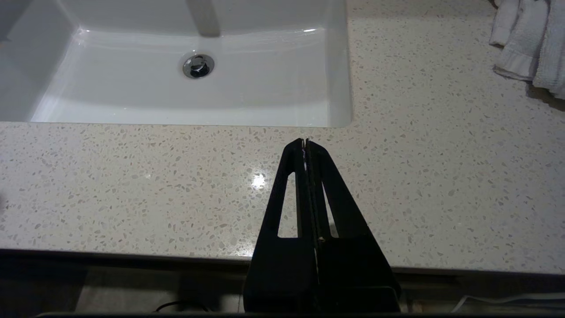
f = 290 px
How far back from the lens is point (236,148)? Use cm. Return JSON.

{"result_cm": 24.5}

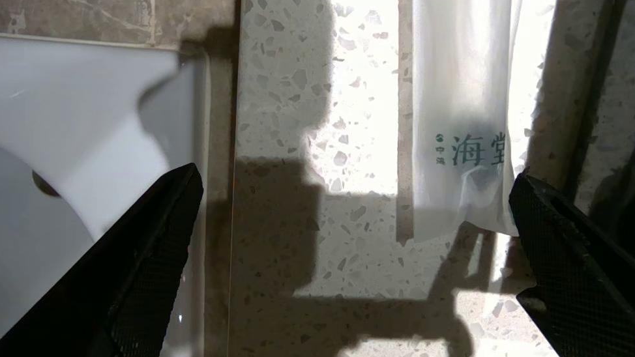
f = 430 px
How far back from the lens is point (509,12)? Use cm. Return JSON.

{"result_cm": 13.0}

